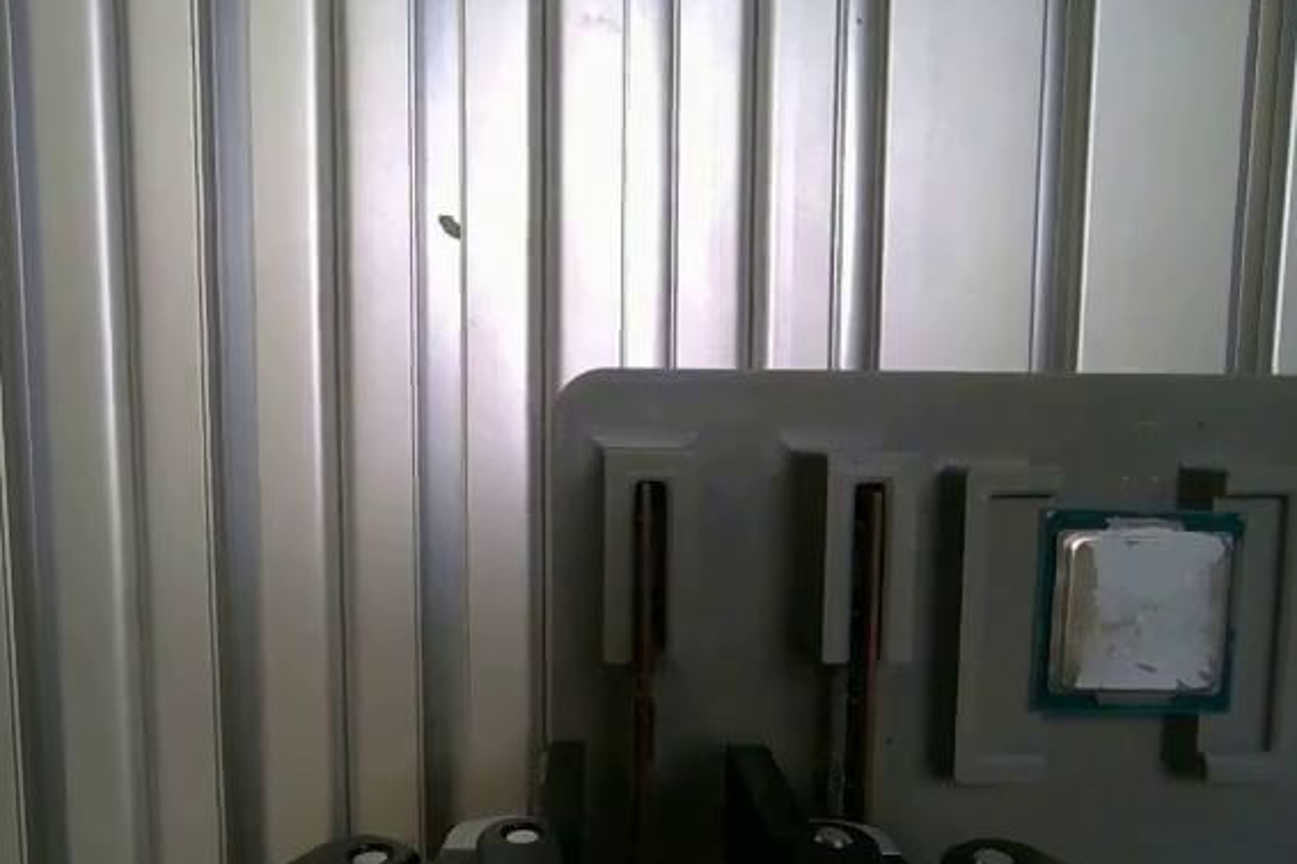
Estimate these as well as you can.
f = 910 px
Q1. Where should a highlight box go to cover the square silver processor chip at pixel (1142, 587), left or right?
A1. right

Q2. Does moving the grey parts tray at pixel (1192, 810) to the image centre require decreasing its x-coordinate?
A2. yes

